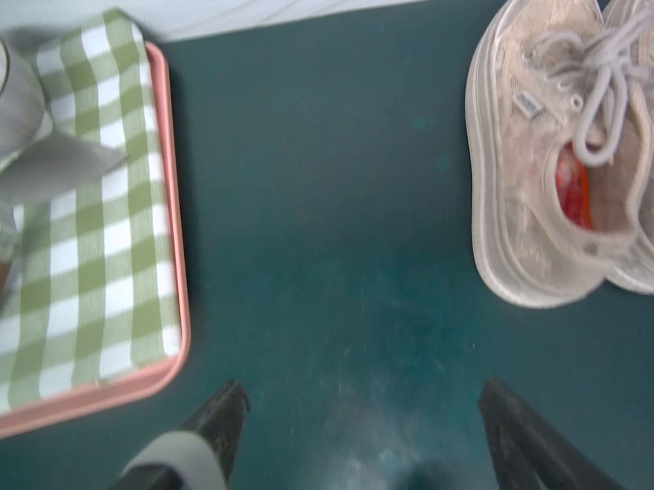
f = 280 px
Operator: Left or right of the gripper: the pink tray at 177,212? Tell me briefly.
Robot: In this image, the pink tray at 177,212 sits on the gripper's left.
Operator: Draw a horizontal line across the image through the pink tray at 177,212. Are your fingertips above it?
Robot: No.
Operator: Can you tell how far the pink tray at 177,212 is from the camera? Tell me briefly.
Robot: The range from the camera to the pink tray at 177,212 is 23.3 cm.
